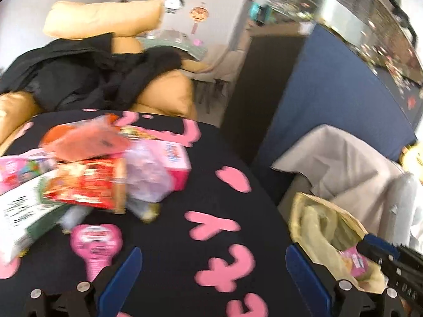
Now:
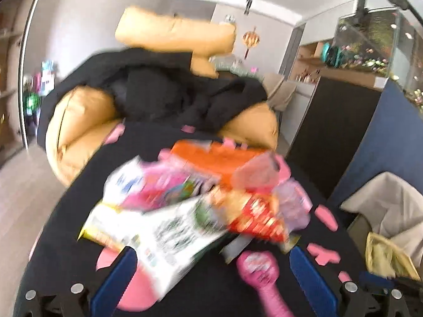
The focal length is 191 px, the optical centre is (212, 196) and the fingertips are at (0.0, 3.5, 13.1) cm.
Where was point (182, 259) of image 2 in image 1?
[19, 231]
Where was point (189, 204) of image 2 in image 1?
[34, 182]
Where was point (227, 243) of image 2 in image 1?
[63, 215]
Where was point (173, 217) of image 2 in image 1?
[19, 195]
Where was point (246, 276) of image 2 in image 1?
[78, 247]
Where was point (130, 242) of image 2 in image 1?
out of view
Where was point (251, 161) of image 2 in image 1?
[73, 130]
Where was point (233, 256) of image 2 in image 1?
[70, 227]
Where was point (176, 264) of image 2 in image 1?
[15, 236]
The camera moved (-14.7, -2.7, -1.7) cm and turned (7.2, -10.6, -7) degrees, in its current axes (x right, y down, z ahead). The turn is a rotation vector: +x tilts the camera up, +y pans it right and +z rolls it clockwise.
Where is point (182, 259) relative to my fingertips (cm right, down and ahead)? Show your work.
Match in image 1: (19, 231)
Lens distortion: too large to triangulate
Depth by eye ≈ 16.0 cm
Right of the camera ≈ -2.7 cm
Down from the camera ≈ 5.5 cm
Offset = (right, down, depth) - fingertips = (-2.7, 5.5, 16.0) - (0.0, 3.5, 13.1) = (-2.7, 2.0, 2.9) cm
If I closed now, would that point be between the fingertips? no
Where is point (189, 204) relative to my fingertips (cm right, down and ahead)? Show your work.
Match in image 1: (34, 182)
Lens distortion: too large to triangulate
Depth by eye ≈ 19.6 cm
Right of the camera ≈ -2.5 cm
Down from the camera ≈ 0.9 cm
Offset = (right, down, depth) - fingertips = (-2.5, 0.9, 19.6) - (0.0, 3.5, 13.1) = (-2.5, -2.6, 6.5) cm
If I closed now, would that point be between the fingertips? no
